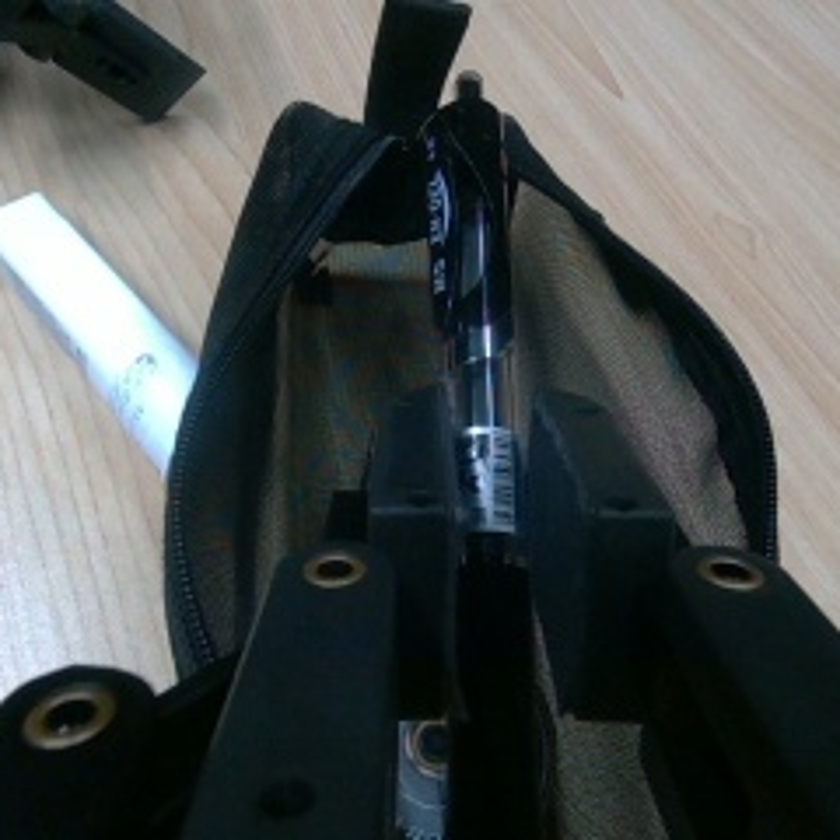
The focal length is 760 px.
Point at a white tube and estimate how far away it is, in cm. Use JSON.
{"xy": [138, 358], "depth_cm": 17.5}
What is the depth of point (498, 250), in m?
0.127
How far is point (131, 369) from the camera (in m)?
0.173
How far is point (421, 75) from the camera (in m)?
0.172
